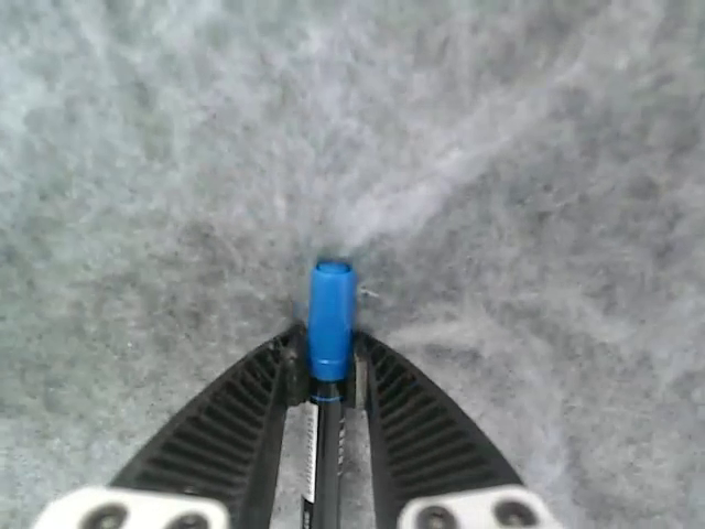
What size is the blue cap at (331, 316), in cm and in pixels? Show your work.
True size ≈ 2.9 cm
Opposite edges: (327, 381), (335, 262)
Size in pixels = √((335 − 327)² + (381 − 262)²) = 119 px
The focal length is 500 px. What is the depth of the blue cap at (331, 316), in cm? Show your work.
Depth = focal length × true size / size in pixels = 500 × 2.9 / 119 = 12.2 cm
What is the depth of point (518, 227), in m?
0.12
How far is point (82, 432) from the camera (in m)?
0.14
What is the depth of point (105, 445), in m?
0.14
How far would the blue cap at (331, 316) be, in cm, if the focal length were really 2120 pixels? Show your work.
Depth = focal length × true size / size in pixels = 2120 × 2.9 / 119 = 51.7 cm
